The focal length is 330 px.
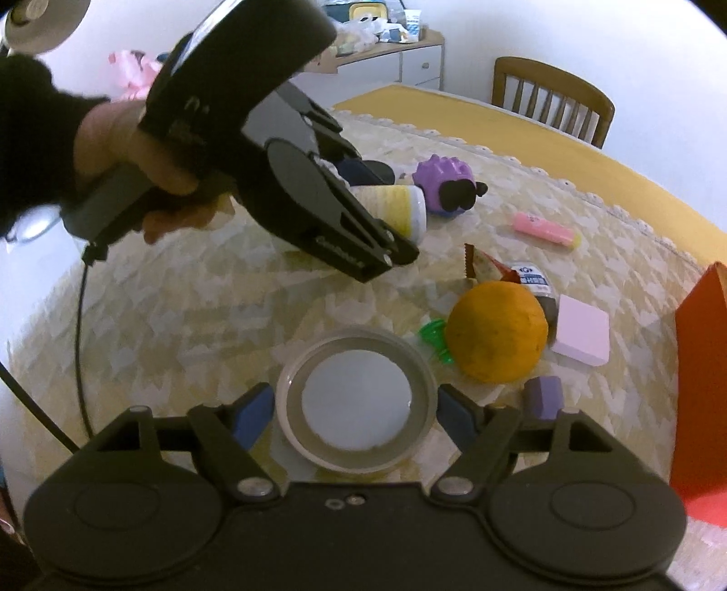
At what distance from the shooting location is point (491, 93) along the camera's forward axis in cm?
90.6

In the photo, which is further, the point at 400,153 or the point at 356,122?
the point at 356,122

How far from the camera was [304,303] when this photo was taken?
0.218 m

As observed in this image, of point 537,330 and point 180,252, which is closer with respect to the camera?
point 537,330

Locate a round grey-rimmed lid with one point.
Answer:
[357, 400]

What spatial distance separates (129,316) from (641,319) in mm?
395

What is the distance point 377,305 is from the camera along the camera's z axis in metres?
0.213

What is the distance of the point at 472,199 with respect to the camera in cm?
24.1

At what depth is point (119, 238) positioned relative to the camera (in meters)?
0.161

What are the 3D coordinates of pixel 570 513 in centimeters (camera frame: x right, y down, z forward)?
(3.7, 3.5, 4.2)

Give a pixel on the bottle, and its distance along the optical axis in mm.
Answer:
(400, 209), 205 mm

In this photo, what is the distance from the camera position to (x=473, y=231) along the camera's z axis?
251 millimetres

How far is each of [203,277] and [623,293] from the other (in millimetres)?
329

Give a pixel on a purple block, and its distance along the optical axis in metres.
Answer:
[543, 398], 0.152 metres

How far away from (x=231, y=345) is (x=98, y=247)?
106 mm

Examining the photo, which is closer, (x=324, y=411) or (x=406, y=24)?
(x=324, y=411)

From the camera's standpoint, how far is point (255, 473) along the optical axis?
6.1 centimetres

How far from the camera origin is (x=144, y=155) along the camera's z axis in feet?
0.355

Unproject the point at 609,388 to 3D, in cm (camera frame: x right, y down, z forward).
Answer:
(15.7, 4.8, 16.3)

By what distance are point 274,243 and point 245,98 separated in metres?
0.168
